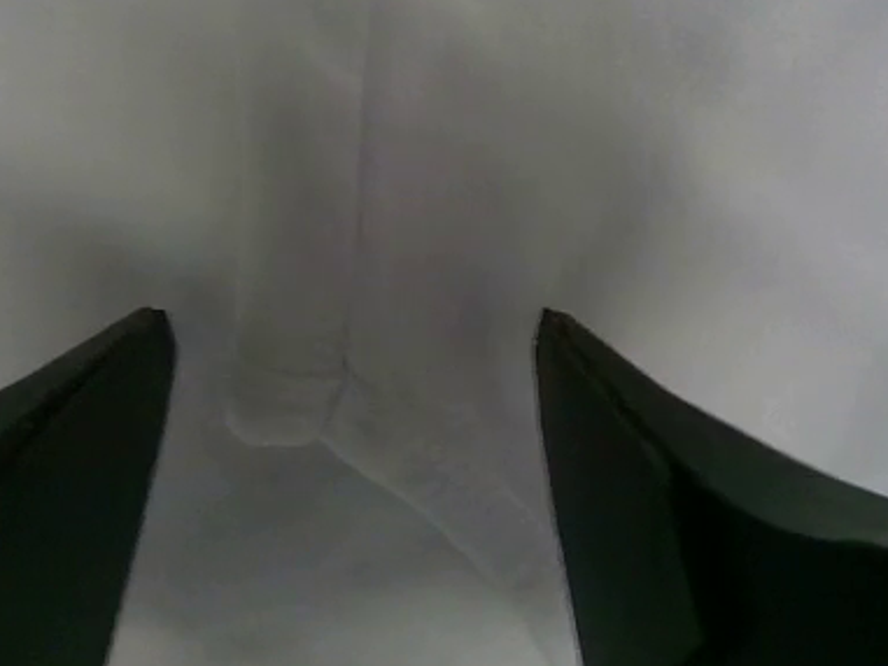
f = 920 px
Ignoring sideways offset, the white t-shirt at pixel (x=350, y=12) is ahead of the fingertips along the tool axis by 1.4 inches.
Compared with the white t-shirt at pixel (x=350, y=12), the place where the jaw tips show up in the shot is lower.
